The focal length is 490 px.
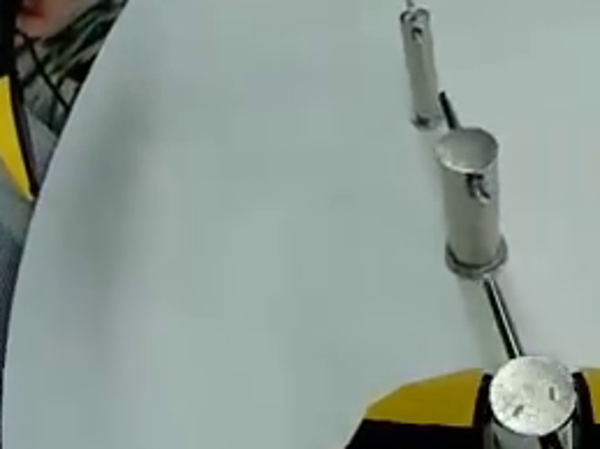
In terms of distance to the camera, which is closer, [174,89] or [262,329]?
[262,329]

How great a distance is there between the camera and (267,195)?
0.820 feet

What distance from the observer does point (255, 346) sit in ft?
0.67

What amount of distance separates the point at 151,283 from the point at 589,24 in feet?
1.00

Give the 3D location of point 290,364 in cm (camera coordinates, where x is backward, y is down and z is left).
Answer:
(-19.4, 5.6, 0.7)

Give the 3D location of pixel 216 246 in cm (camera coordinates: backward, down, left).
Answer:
(-24.1, 1.1, 4.2)

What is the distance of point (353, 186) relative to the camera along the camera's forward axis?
23.5 centimetres

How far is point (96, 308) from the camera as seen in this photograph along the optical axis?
0.24 meters

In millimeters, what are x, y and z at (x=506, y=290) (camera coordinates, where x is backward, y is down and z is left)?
(-180, 27, -79)

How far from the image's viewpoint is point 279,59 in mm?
320

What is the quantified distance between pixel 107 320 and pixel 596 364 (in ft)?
0.74

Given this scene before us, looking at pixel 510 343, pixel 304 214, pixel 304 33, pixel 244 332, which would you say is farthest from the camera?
pixel 304 33

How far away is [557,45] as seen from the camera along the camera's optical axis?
0.825 feet

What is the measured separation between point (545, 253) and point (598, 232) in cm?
2.6

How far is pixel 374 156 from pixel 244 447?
151 mm

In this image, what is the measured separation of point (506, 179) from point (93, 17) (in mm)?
791

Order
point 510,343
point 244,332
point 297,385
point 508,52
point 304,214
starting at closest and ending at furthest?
1. point 510,343
2. point 297,385
3. point 244,332
4. point 304,214
5. point 508,52

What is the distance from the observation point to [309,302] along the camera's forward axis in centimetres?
20.8

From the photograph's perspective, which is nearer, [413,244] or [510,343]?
[510,343]

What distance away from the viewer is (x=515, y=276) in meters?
0.18

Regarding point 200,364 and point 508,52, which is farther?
point 508,52

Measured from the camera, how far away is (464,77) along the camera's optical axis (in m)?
0.26

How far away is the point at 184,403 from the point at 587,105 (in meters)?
0.25
